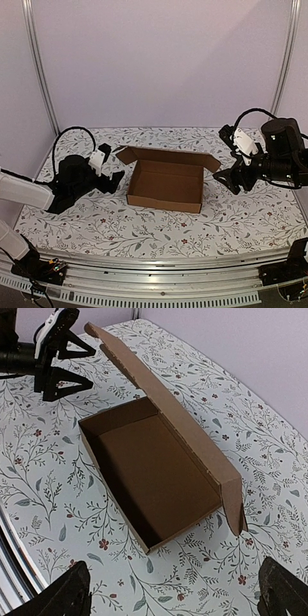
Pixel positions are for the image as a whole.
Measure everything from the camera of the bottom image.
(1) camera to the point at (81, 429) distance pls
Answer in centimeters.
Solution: 38.2 centimeters
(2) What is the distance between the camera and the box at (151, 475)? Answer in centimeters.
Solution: 41.6 centimeters
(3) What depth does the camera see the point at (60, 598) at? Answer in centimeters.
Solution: 6.7 centimeters
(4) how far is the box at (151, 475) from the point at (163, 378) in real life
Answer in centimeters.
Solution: 30.0 centimeters
